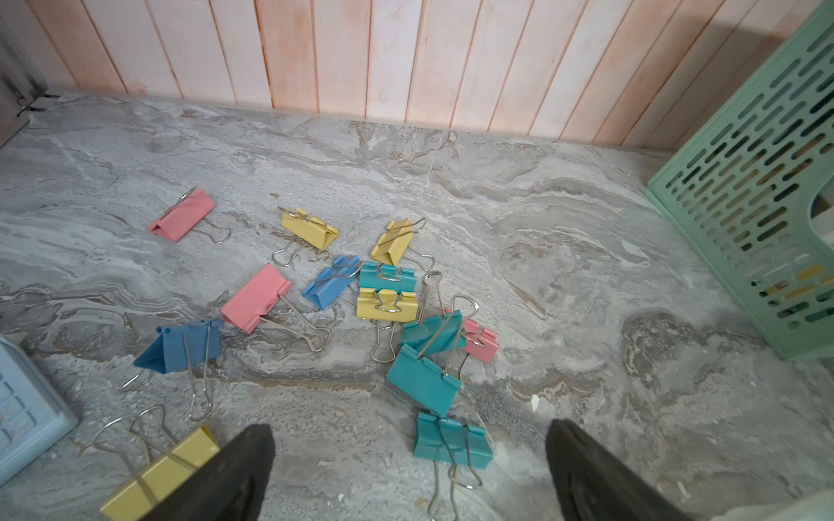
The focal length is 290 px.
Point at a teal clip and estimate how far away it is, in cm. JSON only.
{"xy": [380, 275], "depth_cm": 24.7}
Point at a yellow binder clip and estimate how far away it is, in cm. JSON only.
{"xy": [166, 473], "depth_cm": 16.3}
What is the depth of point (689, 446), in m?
0.236
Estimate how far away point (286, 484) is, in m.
0.180
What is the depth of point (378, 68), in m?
0.410
